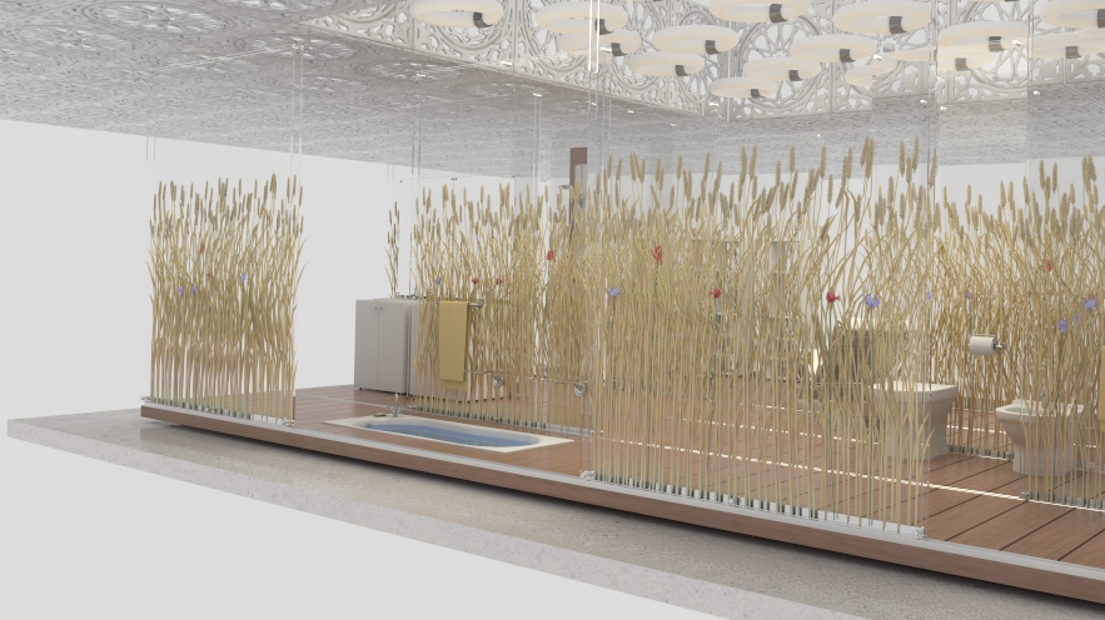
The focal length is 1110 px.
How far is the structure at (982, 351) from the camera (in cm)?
689.0
